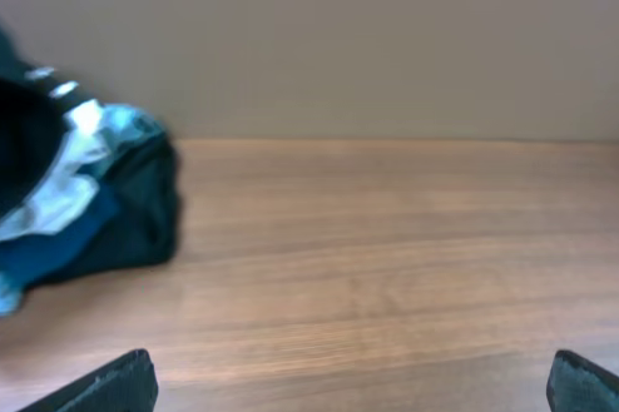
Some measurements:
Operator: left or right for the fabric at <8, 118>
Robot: left
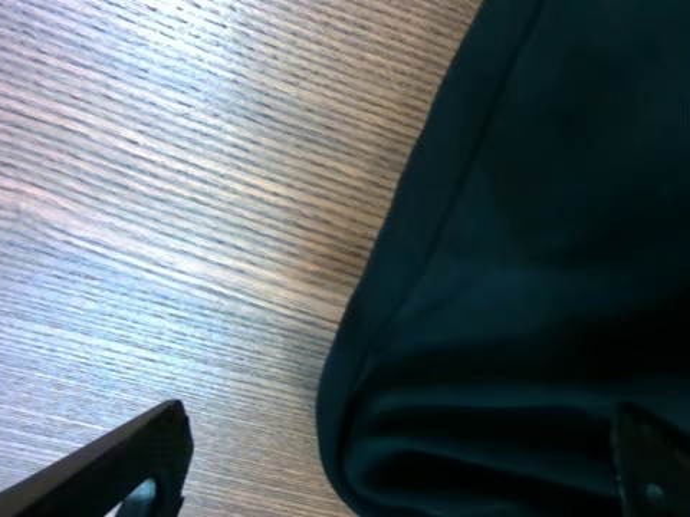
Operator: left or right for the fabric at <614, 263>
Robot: right
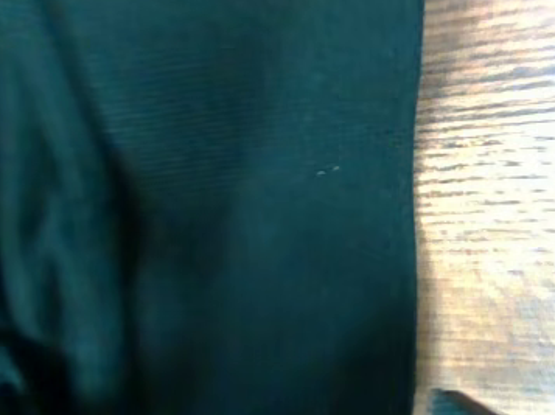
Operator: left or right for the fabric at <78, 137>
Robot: left
